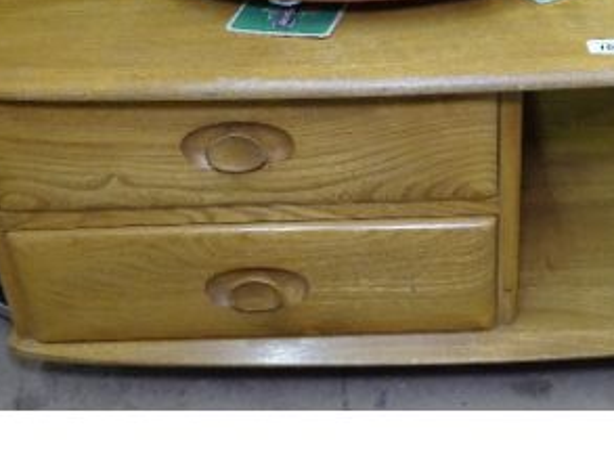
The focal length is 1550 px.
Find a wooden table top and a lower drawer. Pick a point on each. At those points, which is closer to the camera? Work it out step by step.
Wooden table top: at (451, 42), depth ≈ 129.0 cm
Lower drawer: at (254, 279), depth ≈ 142.7 cm
Depths: 129.0 < 142.7
Closer to the camera: wooden table top
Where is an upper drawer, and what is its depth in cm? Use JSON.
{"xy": [235, 151], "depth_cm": 133.4}
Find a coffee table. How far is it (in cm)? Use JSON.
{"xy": [397, 130], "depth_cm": 132.1}
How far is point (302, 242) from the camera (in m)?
1.396
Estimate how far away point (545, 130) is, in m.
1.759
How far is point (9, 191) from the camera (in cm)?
135.9
